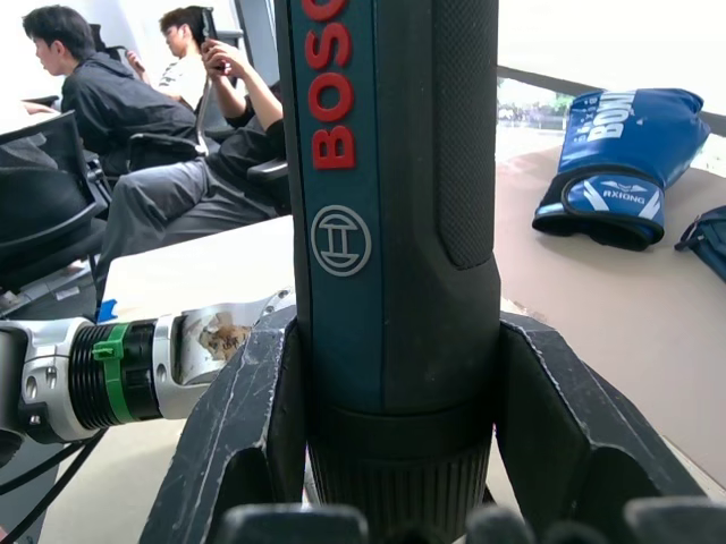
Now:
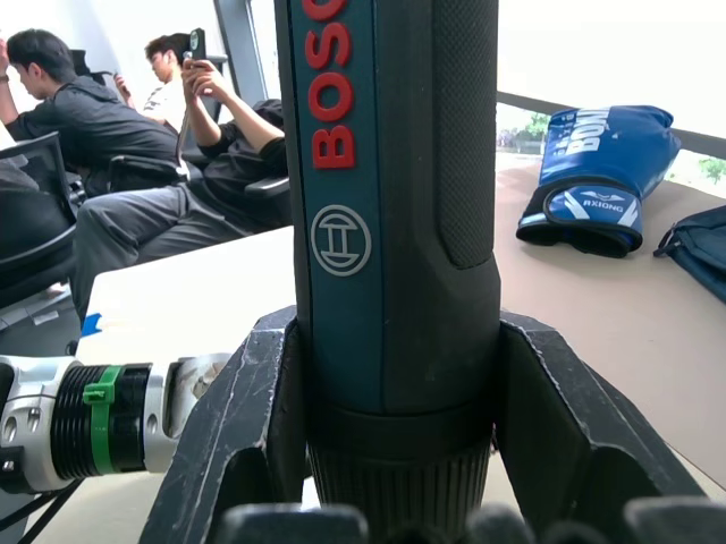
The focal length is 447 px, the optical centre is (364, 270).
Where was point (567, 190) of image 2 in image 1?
[587, 180]
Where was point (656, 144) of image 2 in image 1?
[683, 131]
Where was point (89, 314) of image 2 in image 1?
[105, 300]
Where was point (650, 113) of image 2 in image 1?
[679, 97]
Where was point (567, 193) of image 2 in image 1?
[587, 182]
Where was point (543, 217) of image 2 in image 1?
[561, 207]
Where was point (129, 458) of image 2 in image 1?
moved
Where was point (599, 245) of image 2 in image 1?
[618, 237]
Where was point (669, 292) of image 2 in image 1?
[689, 289]
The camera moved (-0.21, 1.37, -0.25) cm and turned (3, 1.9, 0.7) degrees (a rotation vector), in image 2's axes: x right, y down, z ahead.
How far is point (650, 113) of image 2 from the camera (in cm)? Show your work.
In image 1: (679, 97)
Lens distortion: small
Without the rotation = (679, 97) rotated by (-3, -1.9, -0.7) degrees = (650, 123)
Disparity in y = 123 − 113 = 10 px
Pixels from centre = 123 − 270 = -147 px
Depth = (focal length × move down − pixels from centre × move ahead) ÷ disparity = (447 × 1.37 − (-147) × (-0.25)) ÷ 10 = (612.39 − 36.75) ÷ 10 = 575.64 ÷ 10 = 57.6 cm
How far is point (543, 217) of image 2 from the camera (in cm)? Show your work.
In image 1: (561, 207)
Lens distortion: small
Without the rotation = (561, 207) rotated by (-3, -1.9, -0.7) degrees = (542, 229)
Disparity in y = 229 − 217 = 12 px
Pixels from centre = 229 − 270 = -41 px
Depth = (focal length × move down − pixels from centre × move ahead) ÷ disparity = (447 × 1.37 − (-41) × (-0.25)) ÷ 12 = (612.39 − 10.25) ÷ 12 = 602.14 ÷ 12 = 50.2 cm
